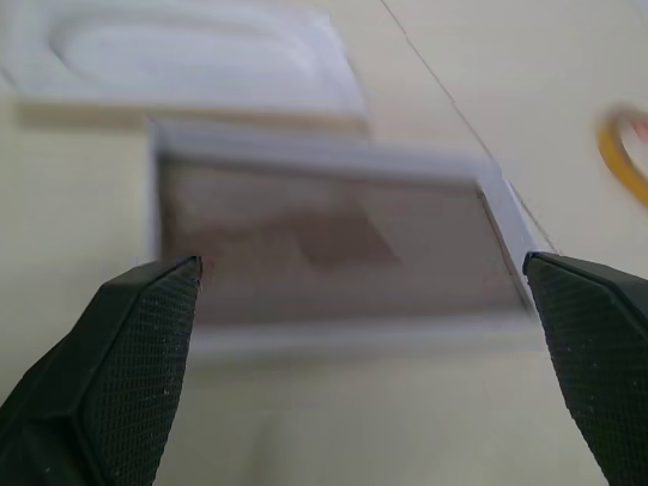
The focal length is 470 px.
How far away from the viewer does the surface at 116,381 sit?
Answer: around 63 mm
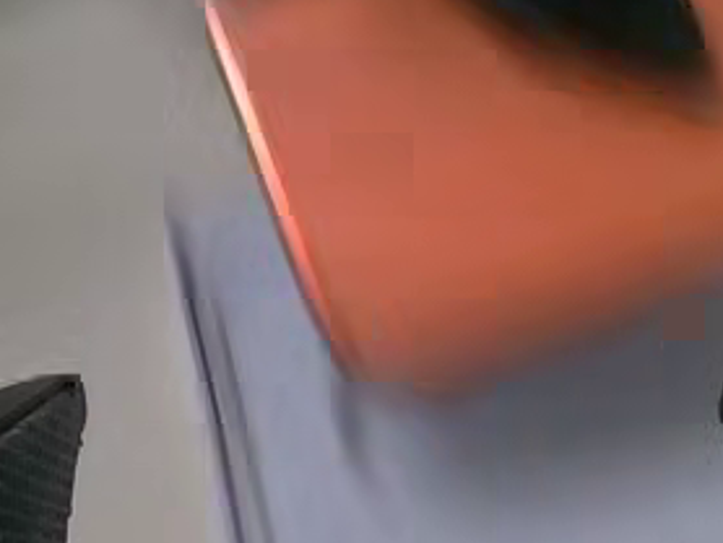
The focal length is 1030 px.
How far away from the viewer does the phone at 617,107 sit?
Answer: around 157 mm
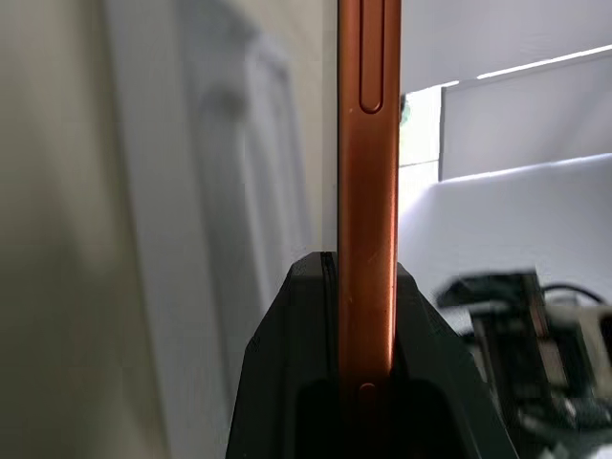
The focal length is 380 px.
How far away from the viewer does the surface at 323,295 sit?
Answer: around 73 mm
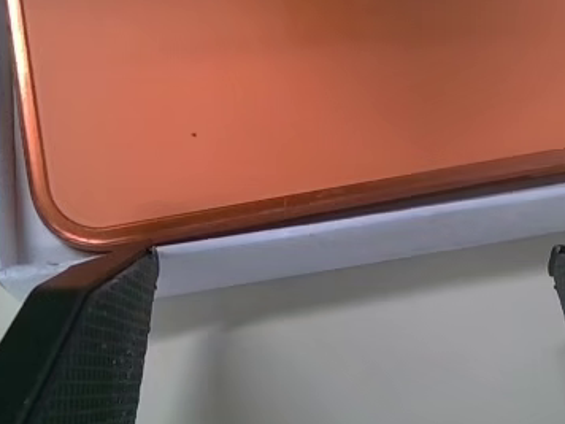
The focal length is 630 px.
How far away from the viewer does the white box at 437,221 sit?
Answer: around 115 mm
